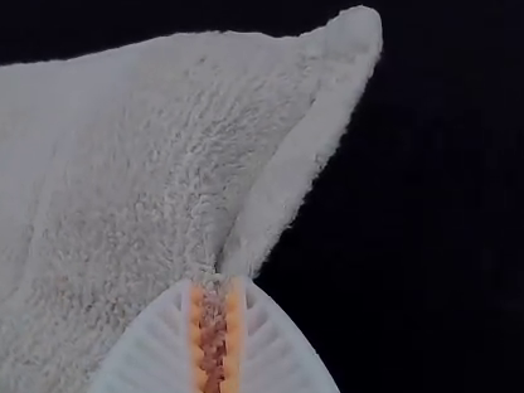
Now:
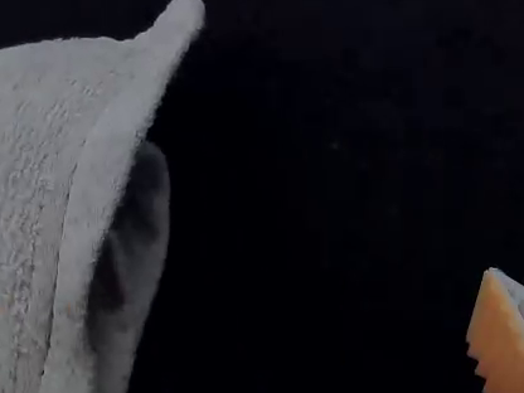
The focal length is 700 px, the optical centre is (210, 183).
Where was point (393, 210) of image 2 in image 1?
out of view
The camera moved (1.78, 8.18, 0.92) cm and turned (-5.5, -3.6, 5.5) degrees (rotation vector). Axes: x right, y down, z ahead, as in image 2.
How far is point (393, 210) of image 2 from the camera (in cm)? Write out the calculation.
Same point in image 1: out of view, so can't triangulate
Depth: about 15.5 cm
